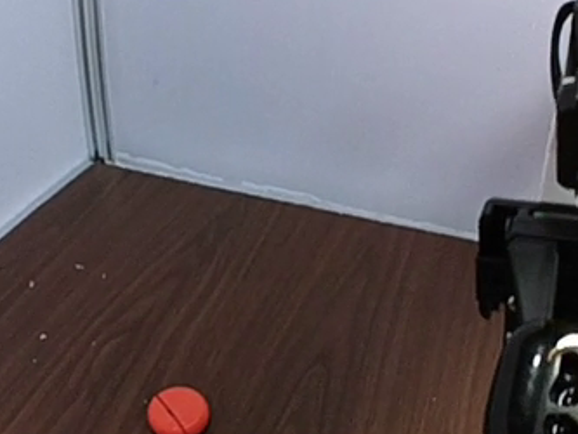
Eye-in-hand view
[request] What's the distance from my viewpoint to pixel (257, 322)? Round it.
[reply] 0.57 m
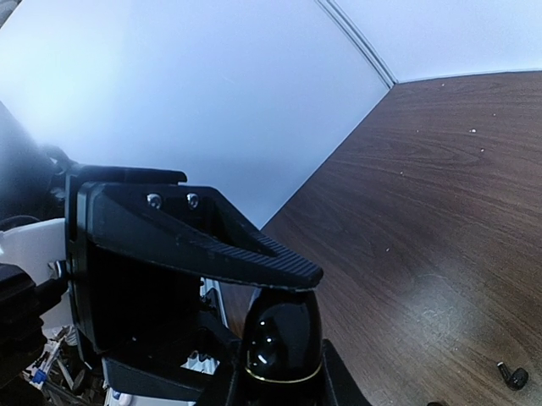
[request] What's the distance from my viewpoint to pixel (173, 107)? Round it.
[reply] 0.62 m
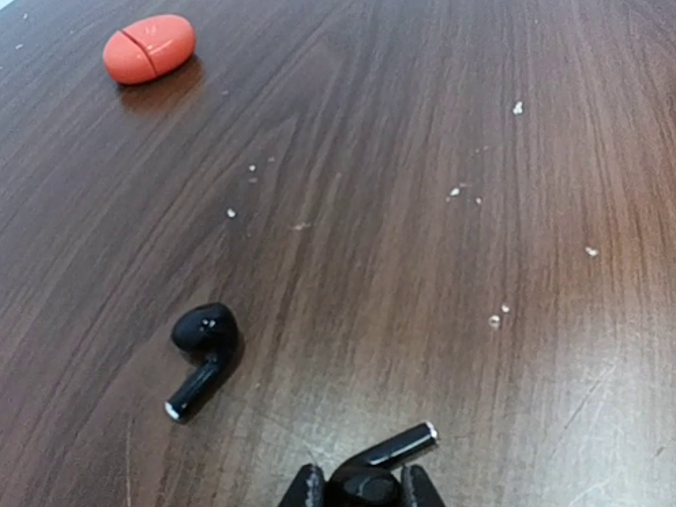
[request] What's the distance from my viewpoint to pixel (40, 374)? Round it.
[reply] 0.12 m
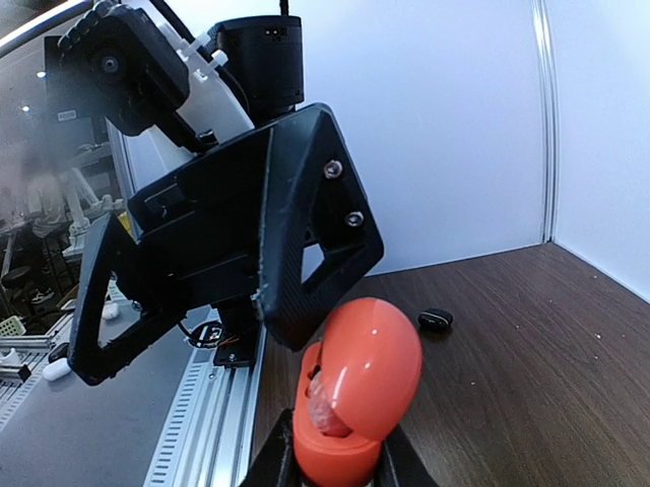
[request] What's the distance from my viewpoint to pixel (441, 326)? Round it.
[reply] 0.51 m
